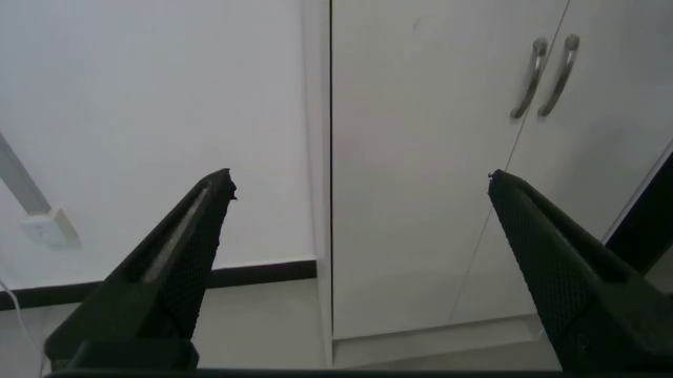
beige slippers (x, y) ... Not in the image.
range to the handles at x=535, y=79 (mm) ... 331
